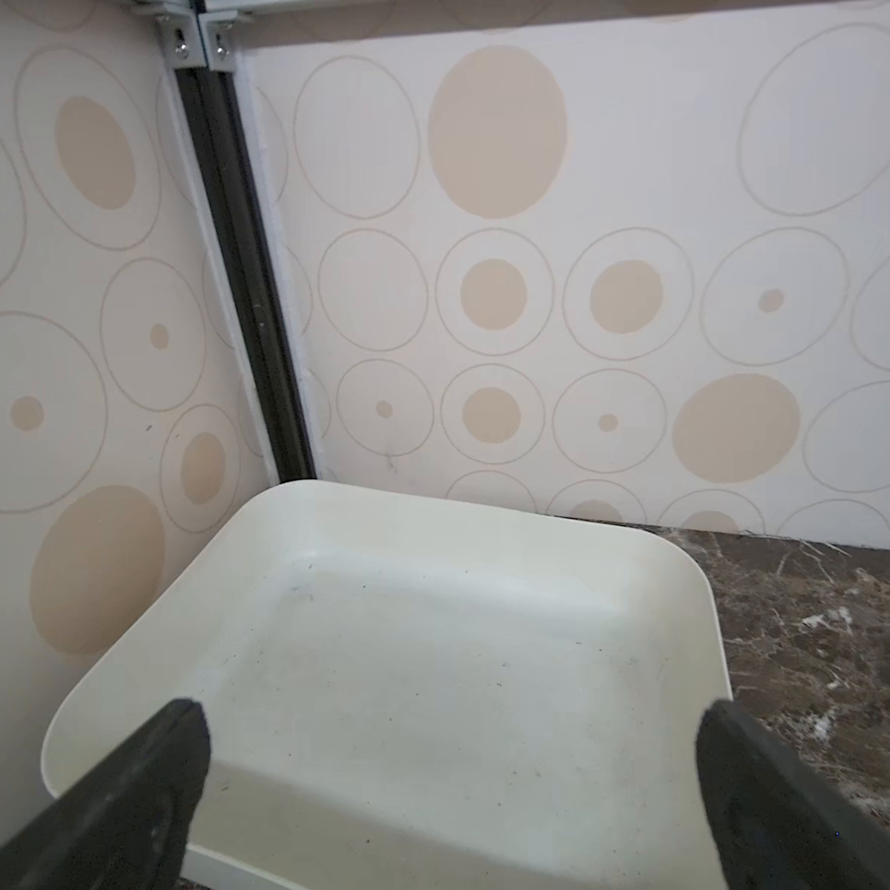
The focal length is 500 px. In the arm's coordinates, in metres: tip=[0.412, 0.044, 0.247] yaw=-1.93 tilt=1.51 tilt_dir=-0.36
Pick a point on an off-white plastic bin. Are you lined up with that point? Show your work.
Off-white plastic bin: pixel (455, 675)
Going straight down, the gripper lands: below the image
Error right in the image ≈ -0.001 m
Error up in the image ≈ 0.189 m
Image right, in the arm's axes = (cos(yaw), sin(yaw)) = (cos(-1.93), sin(-1.93)) = (-0.352, -0.936)
Image up, in the arm's axes = (-sin(yaw), cos(yaw)) = (0.936, -0.352)
Move = error right · image right + error up · image up = -0.001 · (-0.352, -0.936) + 0.189 · (0.936, -0.352) = (0.177, -0.066) m
Target = tip + move = (0.412, 0.044) + (0.177, -0.066) = (0.589, -0.022) m
Distance to move = √(0.177² + (-0.066)²) = 0.189 m
Lined up (within 0.02 m)? 0.189 ≥ 0.02, so no
